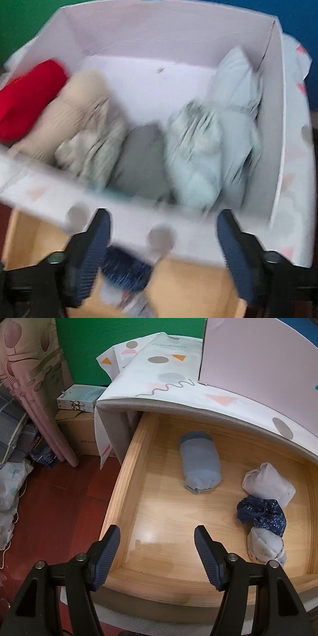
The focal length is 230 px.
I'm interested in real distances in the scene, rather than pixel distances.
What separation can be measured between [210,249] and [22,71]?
0.31 metres

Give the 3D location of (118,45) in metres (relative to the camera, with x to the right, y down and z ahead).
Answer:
(-0.065, -0.177, 0.318)

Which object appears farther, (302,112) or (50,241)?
(50,241)

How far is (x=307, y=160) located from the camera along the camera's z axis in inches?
8.96

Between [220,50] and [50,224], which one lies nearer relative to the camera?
[220,50]

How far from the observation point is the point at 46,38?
25.7 centimetres

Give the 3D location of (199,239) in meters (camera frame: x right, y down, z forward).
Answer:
(0.042, 0.083, 0.220)

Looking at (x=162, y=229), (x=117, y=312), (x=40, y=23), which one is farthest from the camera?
(x=40, y=23)

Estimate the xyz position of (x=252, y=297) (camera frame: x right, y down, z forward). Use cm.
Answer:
(3.1, 4.7, 6.1)

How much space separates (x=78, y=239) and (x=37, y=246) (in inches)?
15.44

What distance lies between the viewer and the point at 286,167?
230mm

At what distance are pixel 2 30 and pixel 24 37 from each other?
89 mm

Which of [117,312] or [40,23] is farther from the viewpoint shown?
[40,23]

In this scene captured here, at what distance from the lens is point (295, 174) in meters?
0.23

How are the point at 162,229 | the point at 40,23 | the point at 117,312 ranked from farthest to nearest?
the point at 40,23 → the point at 117,312 → the point at 162,229

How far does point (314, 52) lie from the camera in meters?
0.36

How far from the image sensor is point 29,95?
21.5cm

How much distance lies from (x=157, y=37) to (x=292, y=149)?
235mm

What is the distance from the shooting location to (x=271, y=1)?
30.1 centimetres

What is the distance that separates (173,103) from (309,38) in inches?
13.21

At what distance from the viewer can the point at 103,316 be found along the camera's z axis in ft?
1.01

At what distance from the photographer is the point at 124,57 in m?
0.34

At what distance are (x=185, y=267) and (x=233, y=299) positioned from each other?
0.10m
